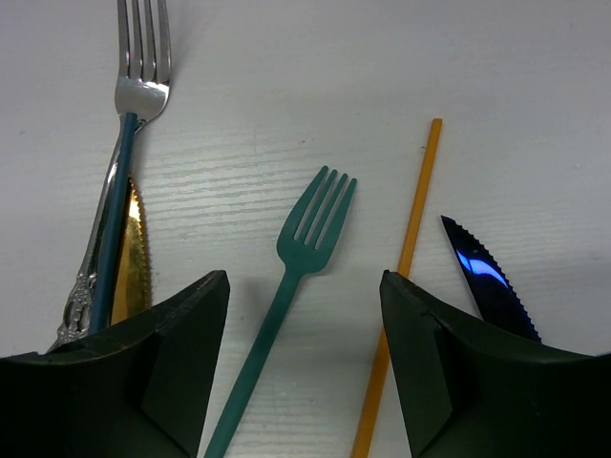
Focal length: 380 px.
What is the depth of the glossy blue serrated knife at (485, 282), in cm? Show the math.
Physical span ~ 1.5 cm
Edges: (471, 291), (502, 273)
Span in pixels = sqrt((502 - 471)**2 + (291 - 273)**2) = 36 px
Depth = focal length * physical span / span in pixels = 380 * 1.5 / 36 = 15.8 cm
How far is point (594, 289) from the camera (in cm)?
15.7
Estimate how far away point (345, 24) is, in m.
0.174
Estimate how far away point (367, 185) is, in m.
0.168
